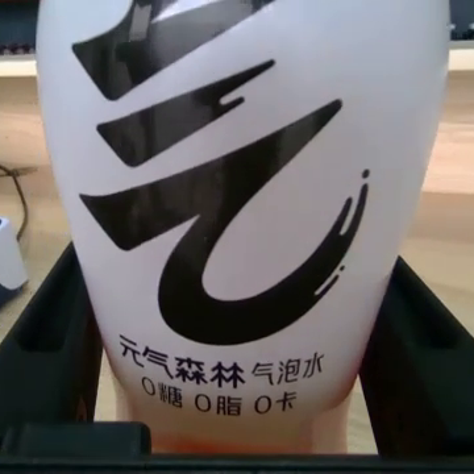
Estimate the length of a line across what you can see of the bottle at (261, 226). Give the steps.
True size ~ 5.8 cm
Endpoints: (70, 226), (407, 226)
Size in pixels = 407 - 70 = 337 px
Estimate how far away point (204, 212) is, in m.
0.062
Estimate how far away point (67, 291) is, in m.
0.094
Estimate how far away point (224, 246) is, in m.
0.064
